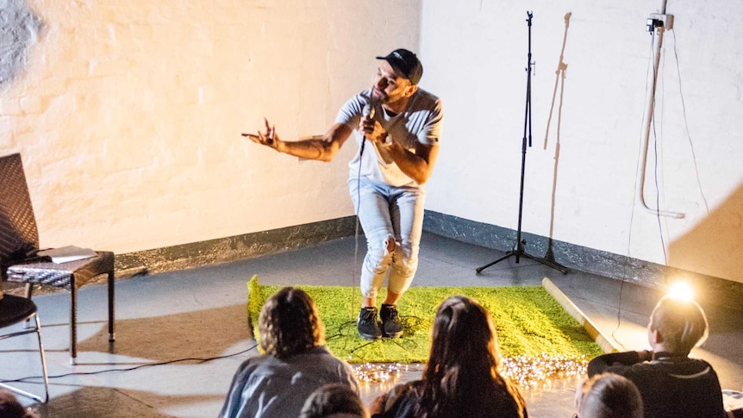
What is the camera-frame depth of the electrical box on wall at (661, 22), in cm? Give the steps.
Opposite edges: (646, 22), (673, 22)
Real size parallel to the image plane ≈ 18.4 cm
Size in the image = 673 − 646 = 27 px
Focal length ≈ 820 px
Distance = focal length × real size / size in the image = 820 × 18.4 / 27 = 558.8 cm
